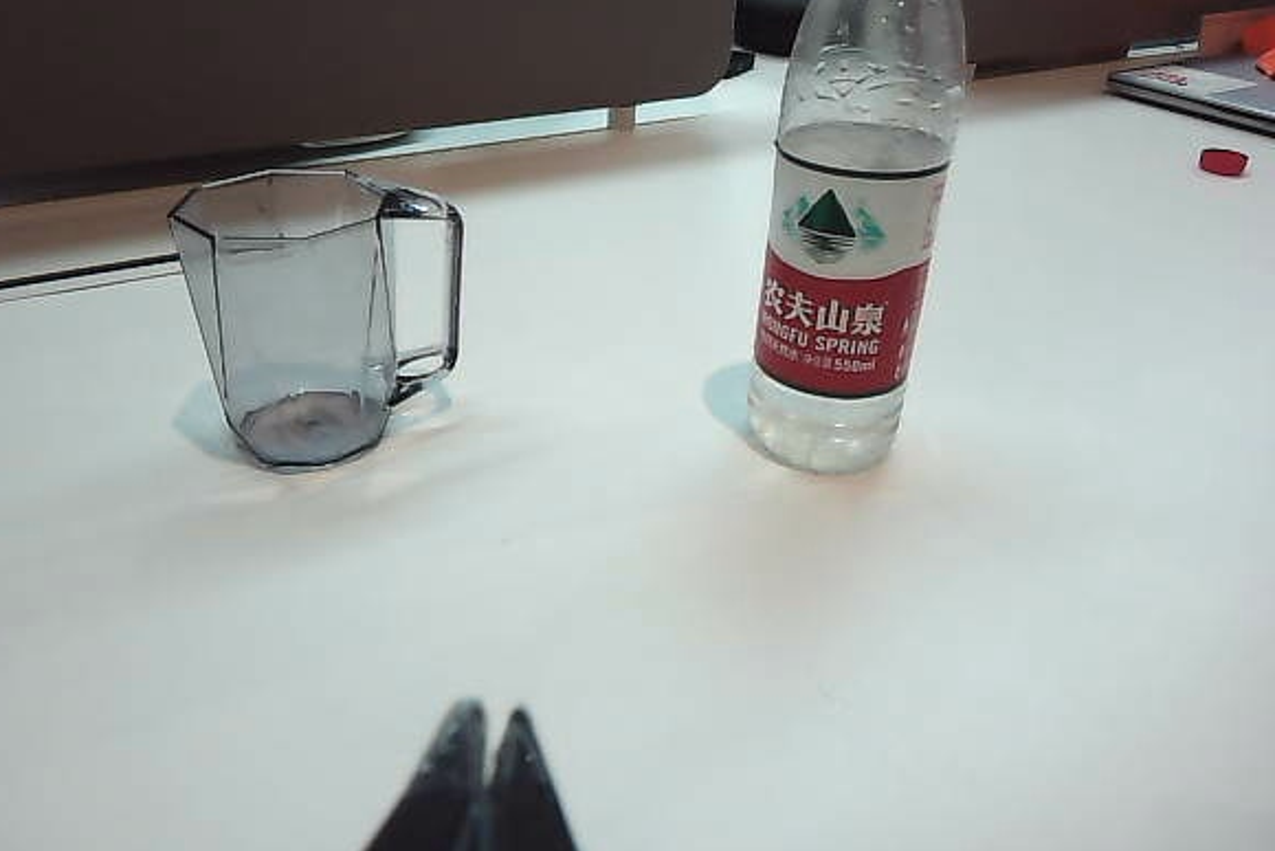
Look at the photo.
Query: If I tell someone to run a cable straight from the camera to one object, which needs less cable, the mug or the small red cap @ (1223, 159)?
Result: The mug.
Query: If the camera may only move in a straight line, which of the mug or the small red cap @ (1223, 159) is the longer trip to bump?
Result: The small red cap.
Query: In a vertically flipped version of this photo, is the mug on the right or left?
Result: Left.
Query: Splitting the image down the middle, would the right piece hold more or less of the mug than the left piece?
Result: Less.
